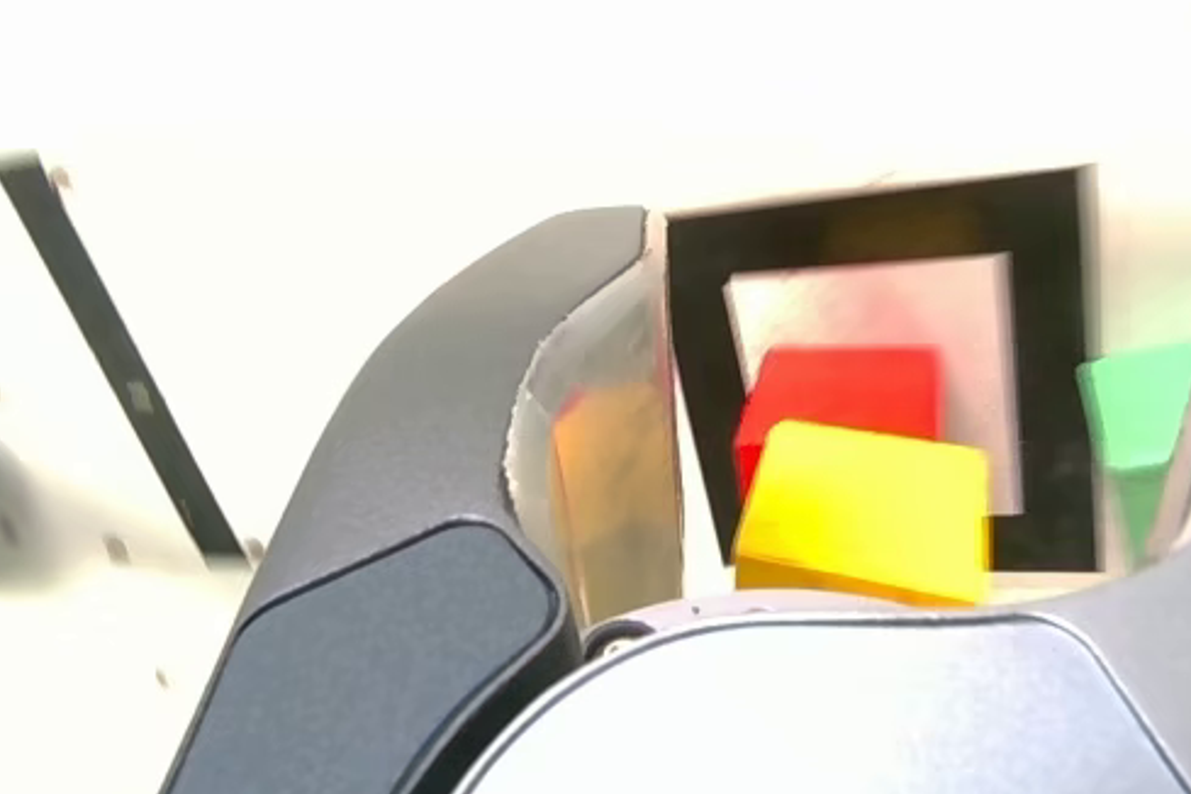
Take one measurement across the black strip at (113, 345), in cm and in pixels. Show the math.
Physical size ≈ 14.4 cm
Endpoints: (13, 157), (227, 556)
Apparent size = √((227 - 13)² + (556 - 157)²) = 453 px
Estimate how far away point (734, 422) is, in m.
0.24
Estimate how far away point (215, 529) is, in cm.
31.9
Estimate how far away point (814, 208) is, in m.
0.21
